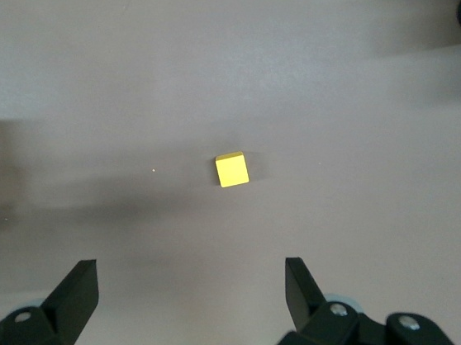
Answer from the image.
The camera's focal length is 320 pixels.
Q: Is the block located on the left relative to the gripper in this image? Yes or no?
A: no
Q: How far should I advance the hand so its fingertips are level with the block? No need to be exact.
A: The block lies ahead of the gripper tips, along the gripper axis, by 388 millimeters.
